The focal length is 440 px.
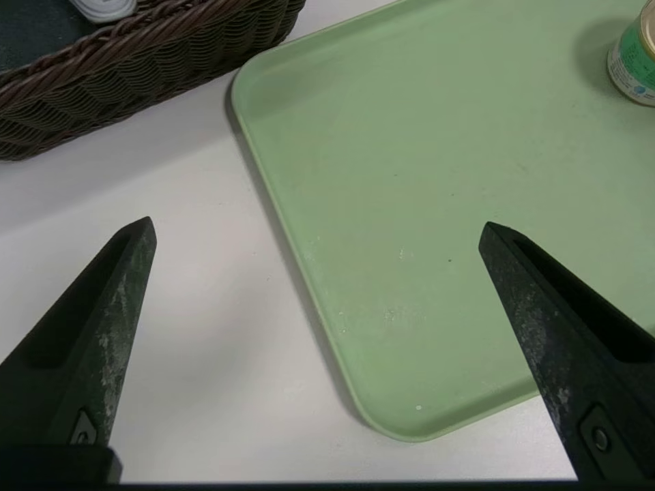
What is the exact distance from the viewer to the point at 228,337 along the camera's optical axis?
0.265 meters

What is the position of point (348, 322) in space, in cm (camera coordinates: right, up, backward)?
(1.2, -4.6, -26.8)

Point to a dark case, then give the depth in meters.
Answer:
[8, 31], 0.217 meters

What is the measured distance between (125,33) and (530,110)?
25.5 centimetres

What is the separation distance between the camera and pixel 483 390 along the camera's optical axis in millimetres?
260

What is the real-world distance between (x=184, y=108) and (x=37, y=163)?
113 millimetres

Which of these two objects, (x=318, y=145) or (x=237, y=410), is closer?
(x=237, y=410)

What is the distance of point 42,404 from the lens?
0.206 ft

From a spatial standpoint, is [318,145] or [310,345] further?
[318,145]

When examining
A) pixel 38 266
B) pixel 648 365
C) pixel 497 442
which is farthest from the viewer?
pixel 38 266

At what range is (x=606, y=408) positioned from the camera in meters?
0.080

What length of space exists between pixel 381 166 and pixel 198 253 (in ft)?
0.435

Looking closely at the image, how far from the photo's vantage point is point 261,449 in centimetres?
24.9

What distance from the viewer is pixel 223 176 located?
29.4 centimetres

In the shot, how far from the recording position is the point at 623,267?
0.280 metres

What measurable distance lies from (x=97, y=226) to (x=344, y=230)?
166 millimetres

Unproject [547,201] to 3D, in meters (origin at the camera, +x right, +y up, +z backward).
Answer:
(0.138, 0.028, -0.291)

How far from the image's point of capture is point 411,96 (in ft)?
1.016
